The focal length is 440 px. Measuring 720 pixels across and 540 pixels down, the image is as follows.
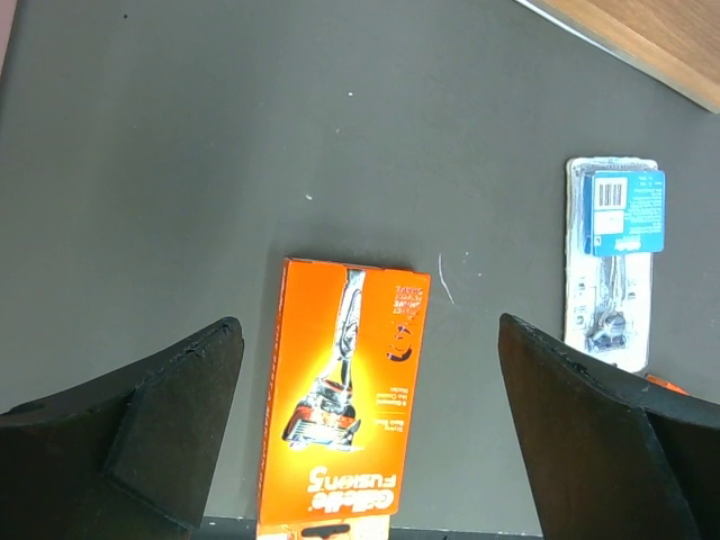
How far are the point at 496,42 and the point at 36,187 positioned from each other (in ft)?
1.056

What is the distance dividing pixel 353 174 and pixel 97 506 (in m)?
0.257

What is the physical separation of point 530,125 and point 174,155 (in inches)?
10.40

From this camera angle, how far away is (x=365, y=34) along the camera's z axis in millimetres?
296

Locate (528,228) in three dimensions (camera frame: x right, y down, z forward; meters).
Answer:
(0.133, -0.034, 0.358)

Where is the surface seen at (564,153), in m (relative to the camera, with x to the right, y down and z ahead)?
(0.164, -0.097, 0.362)

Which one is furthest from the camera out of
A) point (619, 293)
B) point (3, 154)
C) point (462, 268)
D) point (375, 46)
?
point (619, 293)

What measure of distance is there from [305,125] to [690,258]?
39.3cm

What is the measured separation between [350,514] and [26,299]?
0.246m

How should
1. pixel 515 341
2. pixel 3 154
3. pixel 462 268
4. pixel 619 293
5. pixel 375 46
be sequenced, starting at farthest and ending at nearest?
pixel 619 293
pixel 462 268
pixel 375 46
pixel 3 154
pixel 515 341

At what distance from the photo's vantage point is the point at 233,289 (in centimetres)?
28.5

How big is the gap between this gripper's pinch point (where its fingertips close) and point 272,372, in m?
0.151

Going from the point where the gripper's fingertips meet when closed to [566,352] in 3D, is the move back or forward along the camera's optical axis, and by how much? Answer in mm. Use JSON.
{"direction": "back", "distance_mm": 43}

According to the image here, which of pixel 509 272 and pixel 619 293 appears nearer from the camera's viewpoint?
pixel 509 272

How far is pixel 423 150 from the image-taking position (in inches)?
12.57

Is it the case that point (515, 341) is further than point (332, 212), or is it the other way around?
point (332, 212)

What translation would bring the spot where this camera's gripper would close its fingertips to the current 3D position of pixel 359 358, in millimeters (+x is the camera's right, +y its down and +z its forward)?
(-5, 40, 146)

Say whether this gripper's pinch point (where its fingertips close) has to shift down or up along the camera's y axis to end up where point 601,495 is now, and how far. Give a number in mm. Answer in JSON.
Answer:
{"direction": "down", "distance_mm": 23}

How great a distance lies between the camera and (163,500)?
0.309ft

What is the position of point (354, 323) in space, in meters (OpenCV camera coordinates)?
(-0.007, 0.035, 0.291)

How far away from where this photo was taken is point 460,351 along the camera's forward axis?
349 millimetres

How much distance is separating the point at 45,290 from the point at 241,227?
0.380 feet

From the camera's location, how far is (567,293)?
1.233 feet

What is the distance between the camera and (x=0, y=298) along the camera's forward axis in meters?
0.243

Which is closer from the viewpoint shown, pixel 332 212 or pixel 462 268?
pixel 332 212

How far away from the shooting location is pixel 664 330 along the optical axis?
1.398 feet

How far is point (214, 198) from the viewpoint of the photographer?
275mm
